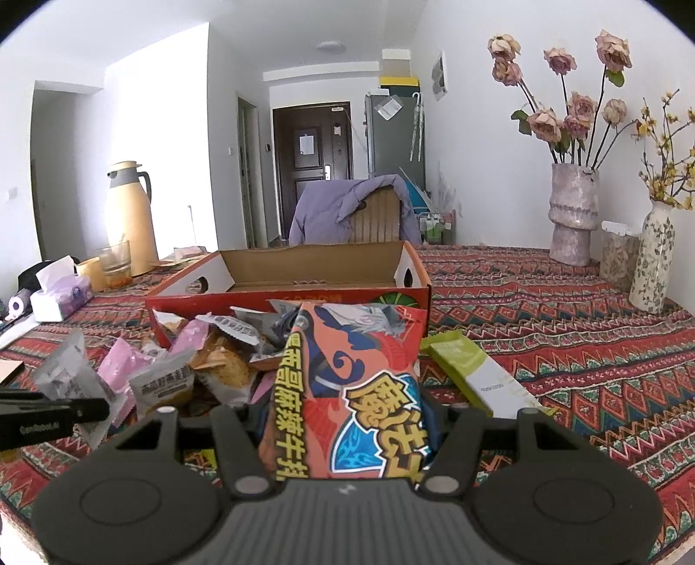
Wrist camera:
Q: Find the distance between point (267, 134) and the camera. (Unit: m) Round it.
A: About 4.1 m.
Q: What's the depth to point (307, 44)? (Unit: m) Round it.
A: About 2.9 m.
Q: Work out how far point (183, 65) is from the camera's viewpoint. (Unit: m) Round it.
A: About 2.1 m.
